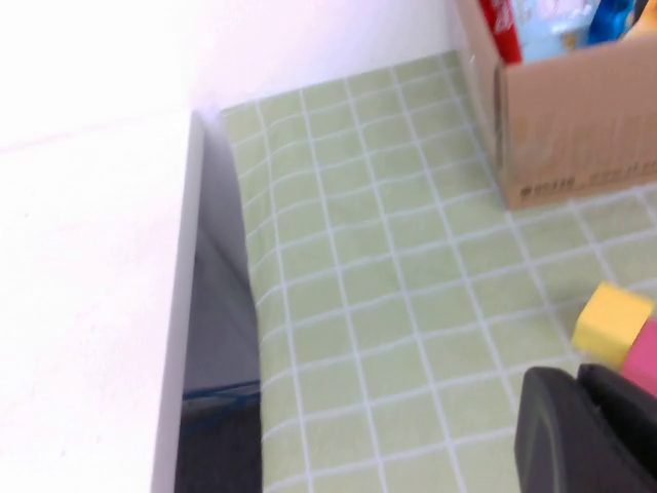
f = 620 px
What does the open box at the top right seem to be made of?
Brown cardboard
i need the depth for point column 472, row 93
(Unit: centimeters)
Close to 56.0 centimetres.
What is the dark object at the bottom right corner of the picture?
It looks like part of the black gripper that the camera is mounted on.
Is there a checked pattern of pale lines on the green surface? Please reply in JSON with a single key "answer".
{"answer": "yes"}
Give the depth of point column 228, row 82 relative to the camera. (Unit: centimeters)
Looks like 64.8 centimetres.
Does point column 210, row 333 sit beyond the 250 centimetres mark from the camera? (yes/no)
No.
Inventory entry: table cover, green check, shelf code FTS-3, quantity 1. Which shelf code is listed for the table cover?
FTS-3
